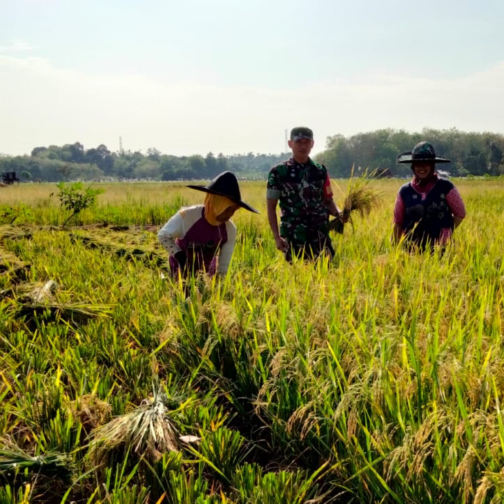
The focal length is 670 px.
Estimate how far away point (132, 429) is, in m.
2.62
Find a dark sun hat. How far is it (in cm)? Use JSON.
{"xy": [224, 189], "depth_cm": 428.6}
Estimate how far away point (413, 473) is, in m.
2.24
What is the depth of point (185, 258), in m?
4.56
